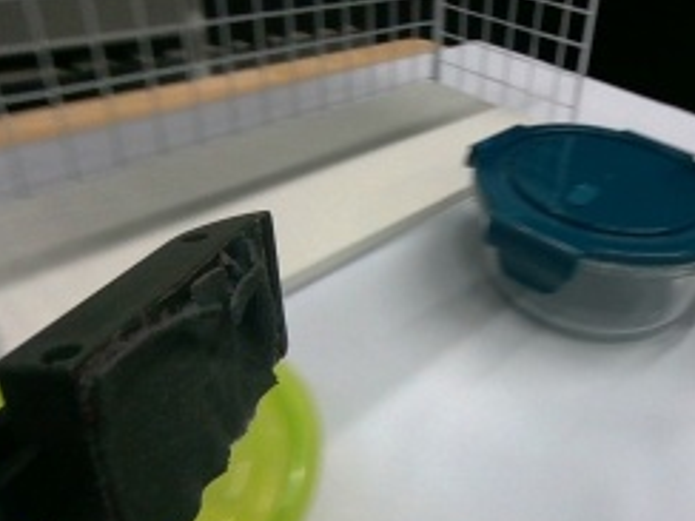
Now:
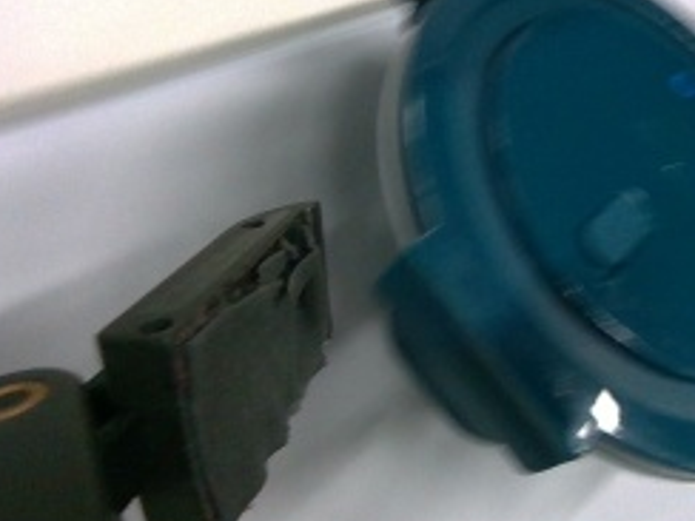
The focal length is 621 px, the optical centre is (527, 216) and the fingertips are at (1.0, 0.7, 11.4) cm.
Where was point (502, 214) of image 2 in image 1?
[525, 201]
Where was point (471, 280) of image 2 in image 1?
[515, 217]
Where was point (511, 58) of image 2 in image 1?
[517, 160]
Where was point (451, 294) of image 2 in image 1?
[508, 221]
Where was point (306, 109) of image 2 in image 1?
[447, 243]
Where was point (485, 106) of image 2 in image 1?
[509, 176]
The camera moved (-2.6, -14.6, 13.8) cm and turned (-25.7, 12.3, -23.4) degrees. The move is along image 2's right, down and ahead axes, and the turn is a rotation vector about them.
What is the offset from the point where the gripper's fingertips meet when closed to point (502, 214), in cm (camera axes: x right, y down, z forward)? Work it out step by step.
Match in image 1: (525, 201)
Lens distortion: small
With the camera's turn undone = (525, 201) rotated by (25.7, -12.3, 23.4) degrees = (453, -127)
Disparity in y = -127 − 214 = -341 px
Pixels from centre = -127 − 216 = -343 px
Depth = (focal length × move down − pixels from centre × move ahead) / disparity = (621 × (-14.6) − (-343) × 13.8) / (-341) = (-9066.6 − (-4733.4)) / (-341) = -4333.2 / (-341) = 12.7 cm
Right of the camera = (x − centre x) × depth / focal length = (502 − 527) × 12.7 / 621 = -0.5 cm
Down from the camera = (y − centre y) × depth / focal length = (214 − 216) × 12.7 / 621 = 0.0 cm
Offset = (right, down, depth) − fingertips = (-0.5, 0.0, 12.7) − (1.0, 0.7, 11.4) = (-1.5, -0.7, 1.3) cm
Is that point where the fingertips would close? no
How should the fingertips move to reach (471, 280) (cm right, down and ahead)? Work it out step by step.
Match in image 1: (515, 217)
Lens distortion: small
With the camera's turn undone = (515, 217) rotated by (25.7, -12.3, 23.4) degrees = (435, -114)
Disparity in y = -114 − 280 = -394 px
Pixels from centre = -114 − 216 = -330 px
Depth = (focal length × move down − pixels from centre × move ahead) / disparity = (621 × (-14.6) − (-330) × 13.8) / (-394) = (-9066.6 − (-4554)) / (-394) = -4512.6 / (-394) = 11.5 cm
Right of the camera = (x − centre x) × depth / focal length = (471 − 527) × 11.5 / 621 = -1.0 cm
Down from the camera = (y − centre y) × depth / focal length = (280 − 216) × 11.5 / 621 = 1.2 cm
Offset = (right, down, depth) − fingertips = (-1.0, 1.2, 11.5) − (1.0, 0.7, 11.4) = (-2.0, 0.5, 0.1) cm
Is that point where the fingertips would close? yes
